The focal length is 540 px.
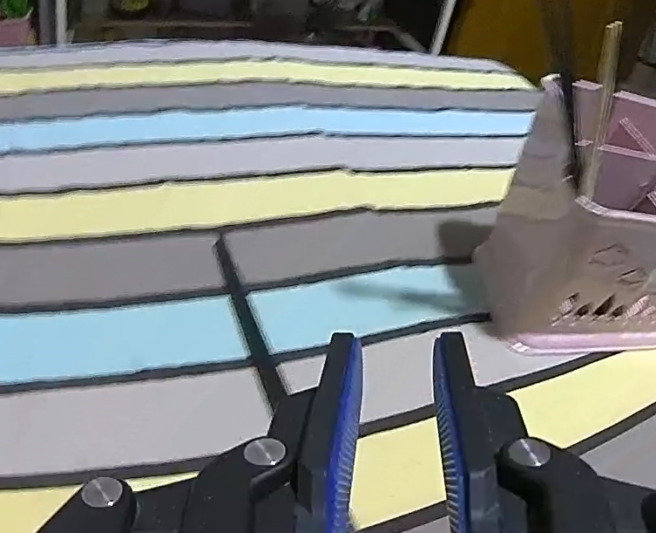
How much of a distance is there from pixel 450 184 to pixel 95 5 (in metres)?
1.272

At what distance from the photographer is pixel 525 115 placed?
56.0 centimetres

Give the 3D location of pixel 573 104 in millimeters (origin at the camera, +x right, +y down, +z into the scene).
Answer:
(112, -74, 220)

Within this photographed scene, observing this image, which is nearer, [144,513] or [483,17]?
[144,513]

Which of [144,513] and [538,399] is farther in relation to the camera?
[538,399]

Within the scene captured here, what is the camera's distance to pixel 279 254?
336 mm

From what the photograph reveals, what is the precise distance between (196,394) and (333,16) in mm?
1477

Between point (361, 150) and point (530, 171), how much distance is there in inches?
6.77

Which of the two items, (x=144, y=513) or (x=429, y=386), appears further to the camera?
(x=429, y=386)

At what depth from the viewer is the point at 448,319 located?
1.047ft

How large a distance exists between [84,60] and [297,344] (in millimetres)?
390

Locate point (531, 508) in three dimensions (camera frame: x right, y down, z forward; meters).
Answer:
(0.029, 0.037, 0.071)

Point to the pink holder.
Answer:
(618,263)

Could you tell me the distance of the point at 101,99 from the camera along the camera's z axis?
0.431m

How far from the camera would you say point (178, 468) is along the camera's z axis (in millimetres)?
229

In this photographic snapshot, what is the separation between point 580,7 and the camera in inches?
61.48

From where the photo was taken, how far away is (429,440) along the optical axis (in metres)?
0.258

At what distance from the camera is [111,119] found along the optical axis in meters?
0.413
